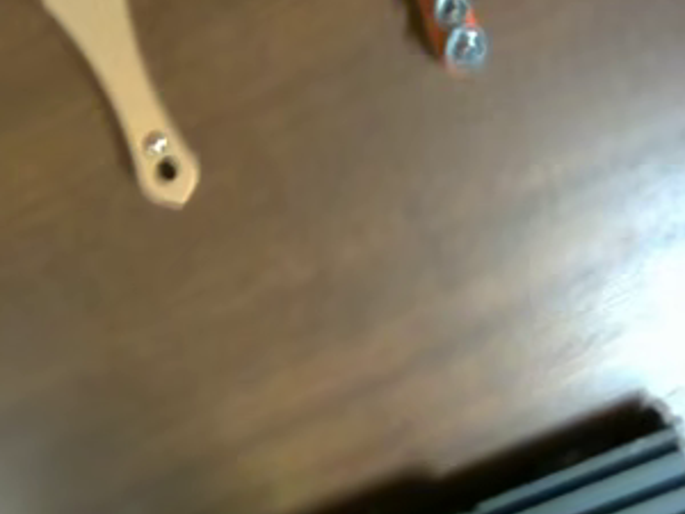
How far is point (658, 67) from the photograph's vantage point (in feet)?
1.12

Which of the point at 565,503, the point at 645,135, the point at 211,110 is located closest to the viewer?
the point at 211,110

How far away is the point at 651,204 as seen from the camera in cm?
35.9

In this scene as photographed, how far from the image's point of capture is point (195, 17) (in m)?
0.32

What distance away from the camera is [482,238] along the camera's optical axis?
1.171 ft

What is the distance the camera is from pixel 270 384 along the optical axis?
1.208 ft

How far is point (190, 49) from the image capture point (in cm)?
32.1

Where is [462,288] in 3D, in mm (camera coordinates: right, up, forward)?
(55, -15, 363)

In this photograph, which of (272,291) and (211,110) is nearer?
(211,110)

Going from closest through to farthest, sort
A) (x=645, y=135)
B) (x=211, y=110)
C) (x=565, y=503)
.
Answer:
(x=211, y=110) → (x=645, y=135) → (x=565, y=503)

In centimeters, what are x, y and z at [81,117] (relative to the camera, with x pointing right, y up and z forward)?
(-11.8, 6.3, 32.4)

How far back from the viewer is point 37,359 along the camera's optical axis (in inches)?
13.90

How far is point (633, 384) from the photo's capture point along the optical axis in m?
0.38

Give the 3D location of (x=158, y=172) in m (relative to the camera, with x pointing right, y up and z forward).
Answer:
(-0.082, 0.037, 0.321)

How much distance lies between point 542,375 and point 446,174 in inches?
4.43

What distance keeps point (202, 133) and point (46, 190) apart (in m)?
0.08

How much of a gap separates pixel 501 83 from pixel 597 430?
18.0cm

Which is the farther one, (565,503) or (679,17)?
(565,503)

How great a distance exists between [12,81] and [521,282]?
0.25 meters

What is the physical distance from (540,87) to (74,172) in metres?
0.21

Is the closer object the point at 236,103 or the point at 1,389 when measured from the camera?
the point at 236,103

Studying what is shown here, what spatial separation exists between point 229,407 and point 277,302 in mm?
61

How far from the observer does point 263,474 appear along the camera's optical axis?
0.38m
